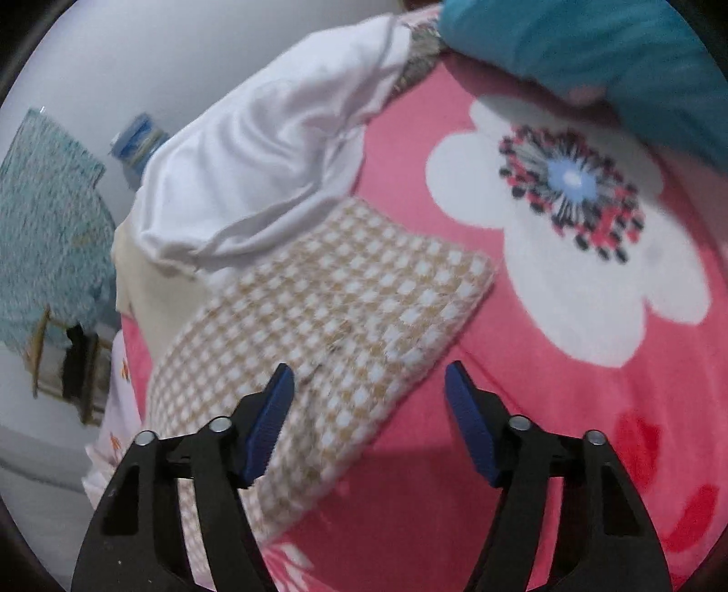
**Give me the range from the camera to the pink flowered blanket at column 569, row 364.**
9.4 cm

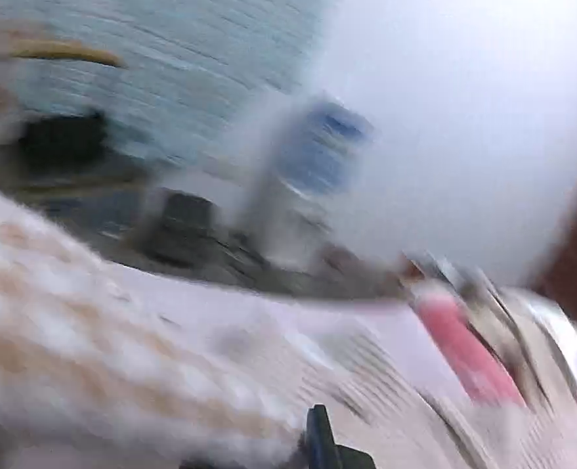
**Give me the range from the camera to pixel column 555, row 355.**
57.7 cm

